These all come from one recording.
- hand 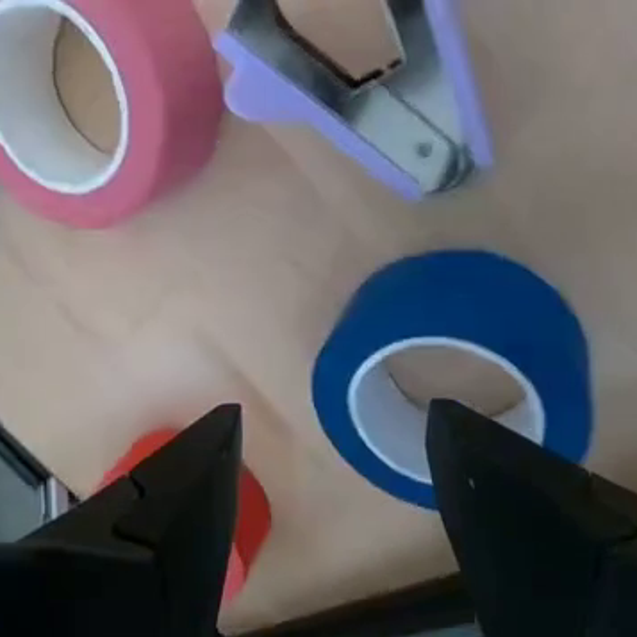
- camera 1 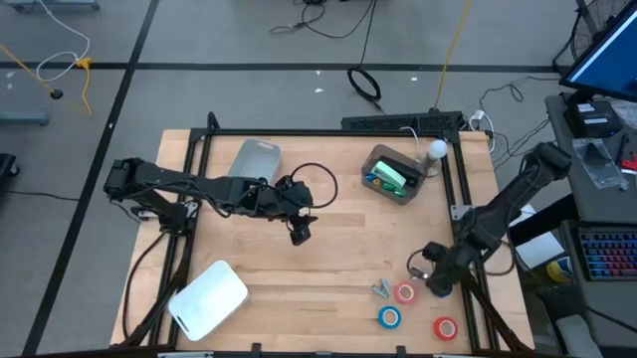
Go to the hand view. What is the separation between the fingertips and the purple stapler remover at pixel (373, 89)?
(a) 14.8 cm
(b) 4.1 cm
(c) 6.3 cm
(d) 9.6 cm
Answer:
c
